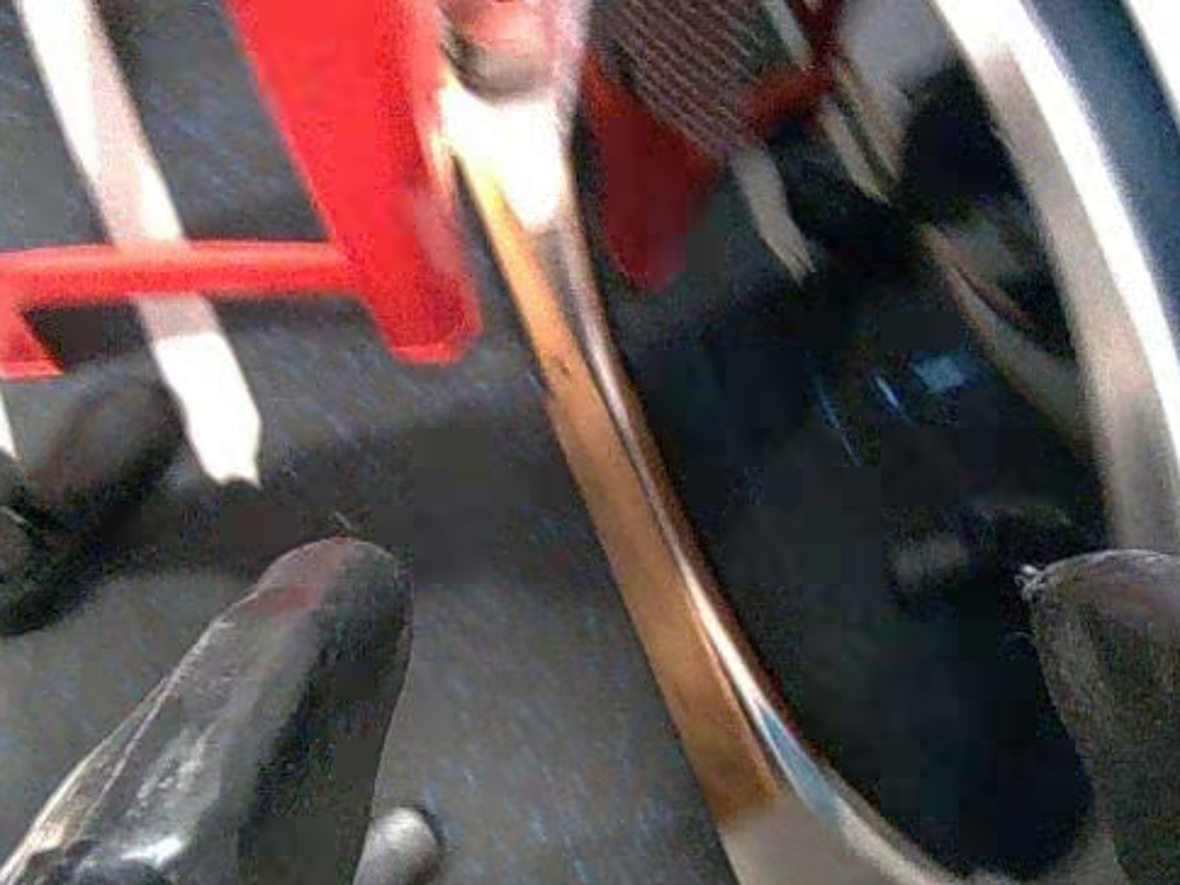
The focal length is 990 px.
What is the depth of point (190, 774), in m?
0.060
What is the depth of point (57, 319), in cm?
68.3
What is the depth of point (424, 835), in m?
0.643
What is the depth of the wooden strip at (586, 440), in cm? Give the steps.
Physical size ~ 53.4 cm
Opposite edges: (458, 152), (750, 809)
Size in pixels = sqrt((750 - 458)**2 + (809 - 152)**2) = 719 px
Depth = focal length * physical size / size in pixels = 990 * 53.4 / 719 = 73.5 cm
